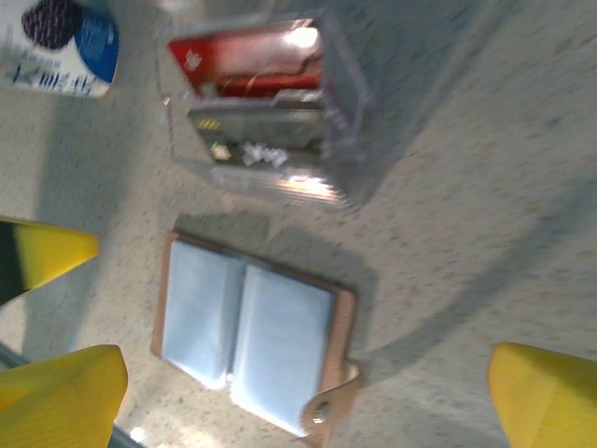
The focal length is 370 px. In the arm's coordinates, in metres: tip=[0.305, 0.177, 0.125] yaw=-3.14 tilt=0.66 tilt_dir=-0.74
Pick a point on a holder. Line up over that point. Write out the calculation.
Holder: at (253, 331)
Spot straight below the gripper: (412, 287)
Error right in the picture: about -0.098 m
Error up in the picture: about -0.036 m
Picture right, in the arm's axes = (cos(yaw), sin(yaw)) = (cos(-3.14), sin(-3.14)) = (-1.000, -0.002)
Picture up, in the arm's axes = (-sin(yaw), cos(yaw)) = (0.002, -1.000)
Move = error right * picture right + error up * picture up = -0.098 * (-1.000, -0.002) + (-0.036) * (0.002, -1.000) = (0.098, 0.036) m
Target = tip + move = (0.305, 0.177) + (0.098, 0.036) = (0.403, 0.213) m
Length of the move = sqrt(0.098^2 + 0.036^2) = 0.104 m
Already lined up (within 0.02 m)? 0.104 >= 0.02, so no
